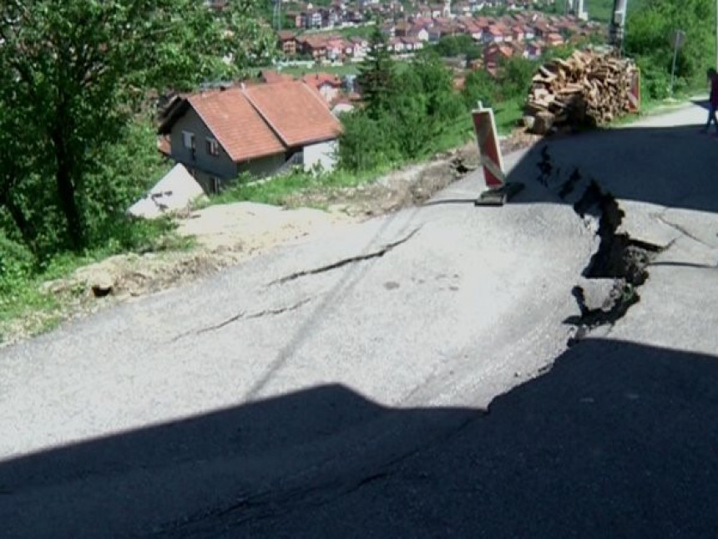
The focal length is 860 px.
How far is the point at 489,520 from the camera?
4.28m

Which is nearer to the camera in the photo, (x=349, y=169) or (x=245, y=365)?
(x=245, y=365)

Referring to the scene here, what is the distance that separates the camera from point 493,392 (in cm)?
593

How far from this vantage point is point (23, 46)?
9961 millimetres

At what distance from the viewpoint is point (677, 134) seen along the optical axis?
579 inches

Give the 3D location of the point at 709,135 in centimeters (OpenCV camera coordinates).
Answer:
(590, -225, 1451)

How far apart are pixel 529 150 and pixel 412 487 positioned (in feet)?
32.3

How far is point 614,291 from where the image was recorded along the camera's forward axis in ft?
25.0

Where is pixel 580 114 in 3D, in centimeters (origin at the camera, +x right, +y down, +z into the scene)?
(408, -286, 1585)

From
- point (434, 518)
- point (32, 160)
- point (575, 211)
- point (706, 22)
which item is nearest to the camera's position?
point (434, 518)

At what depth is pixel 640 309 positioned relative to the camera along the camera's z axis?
6.91m

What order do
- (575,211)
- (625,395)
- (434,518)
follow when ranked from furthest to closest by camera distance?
(575,211)
(625,395)
(434,518)

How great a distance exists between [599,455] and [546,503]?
63cm

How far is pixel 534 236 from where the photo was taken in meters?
9.54

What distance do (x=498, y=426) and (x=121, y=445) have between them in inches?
91.7

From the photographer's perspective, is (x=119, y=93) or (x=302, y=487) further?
(x=119, y=93)

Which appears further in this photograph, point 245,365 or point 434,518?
point 245,365

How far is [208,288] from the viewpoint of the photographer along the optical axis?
25.7 ft

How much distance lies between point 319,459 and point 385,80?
42.6 metres

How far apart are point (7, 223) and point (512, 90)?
51.5 feet

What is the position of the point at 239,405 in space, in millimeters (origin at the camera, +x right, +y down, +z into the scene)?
(-816, 927, 5863)

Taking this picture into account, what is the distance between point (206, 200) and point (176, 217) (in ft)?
5.44

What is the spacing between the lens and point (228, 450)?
527 centimetres
